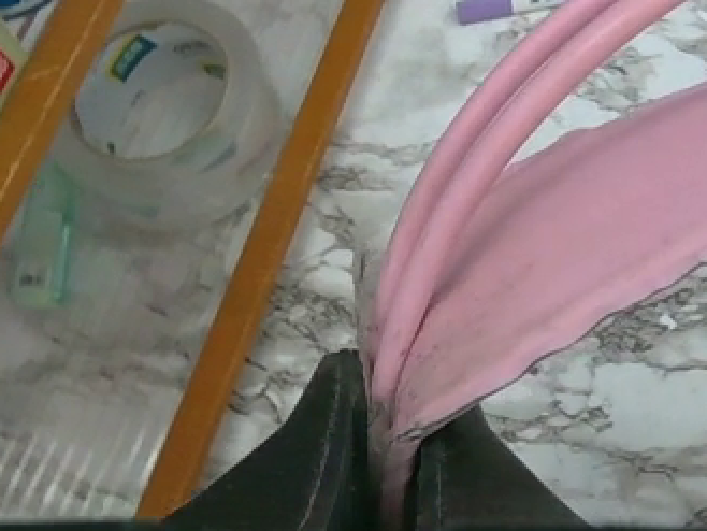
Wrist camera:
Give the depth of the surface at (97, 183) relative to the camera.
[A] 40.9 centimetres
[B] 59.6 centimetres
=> A
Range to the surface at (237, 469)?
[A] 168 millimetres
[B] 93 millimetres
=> B
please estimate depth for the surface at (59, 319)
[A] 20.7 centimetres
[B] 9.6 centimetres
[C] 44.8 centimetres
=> C
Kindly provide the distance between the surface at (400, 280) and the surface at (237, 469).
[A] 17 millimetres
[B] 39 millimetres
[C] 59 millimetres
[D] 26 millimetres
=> B
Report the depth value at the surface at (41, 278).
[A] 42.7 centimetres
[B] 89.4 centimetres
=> A
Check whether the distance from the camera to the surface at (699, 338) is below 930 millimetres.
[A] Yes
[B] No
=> A
